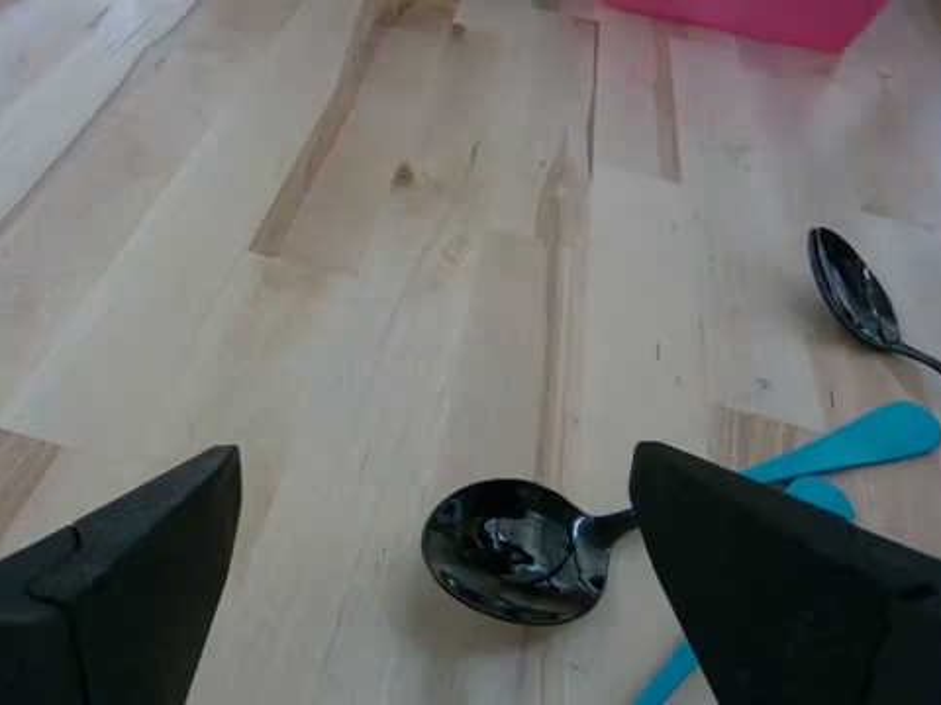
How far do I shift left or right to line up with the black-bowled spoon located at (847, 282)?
Maybe 6.8 in right.

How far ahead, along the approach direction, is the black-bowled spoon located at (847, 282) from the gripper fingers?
5.7 in or so.

